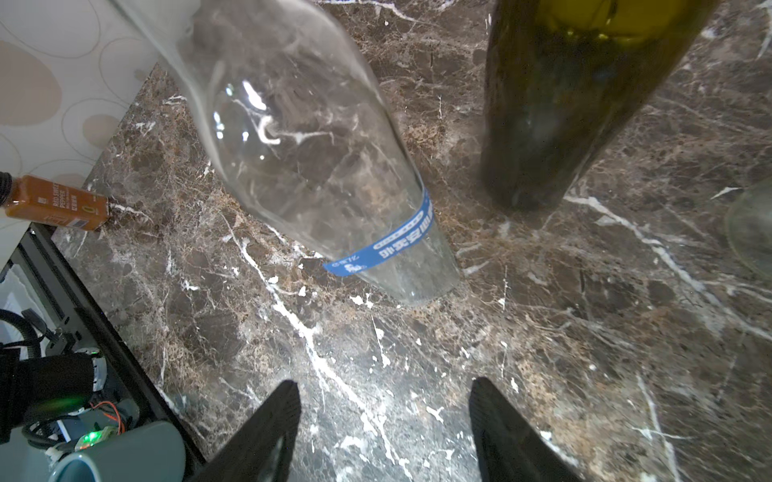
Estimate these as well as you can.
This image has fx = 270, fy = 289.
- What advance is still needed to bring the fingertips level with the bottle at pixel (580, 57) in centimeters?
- 4.7 centimeters
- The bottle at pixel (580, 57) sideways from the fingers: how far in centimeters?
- right by 6.6 centimeters
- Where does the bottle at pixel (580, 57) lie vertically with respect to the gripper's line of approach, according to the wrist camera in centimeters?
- up by 9.9 centimeters
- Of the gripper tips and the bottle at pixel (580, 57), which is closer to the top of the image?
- the bottle at pixel (580, 57)
